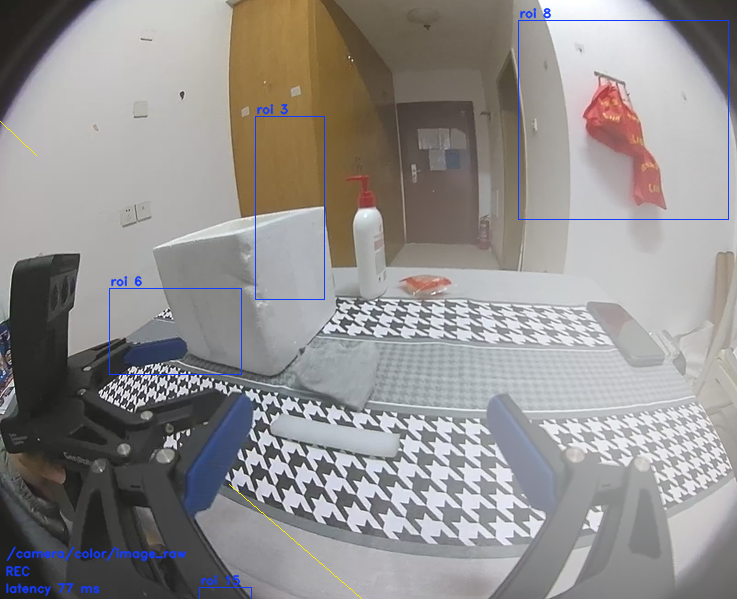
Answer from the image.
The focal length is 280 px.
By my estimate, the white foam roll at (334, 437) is 208 mm from the camera.
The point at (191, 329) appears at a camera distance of 308 mm.
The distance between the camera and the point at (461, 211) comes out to 3503 mm.
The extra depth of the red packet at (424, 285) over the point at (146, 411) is 342 mm.
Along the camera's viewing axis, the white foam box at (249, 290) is 249 mm out.
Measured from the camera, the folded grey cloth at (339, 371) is 270 mm away.
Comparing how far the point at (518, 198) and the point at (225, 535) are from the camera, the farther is the point at (518, 198).
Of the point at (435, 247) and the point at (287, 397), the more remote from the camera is the point at (435, 247).
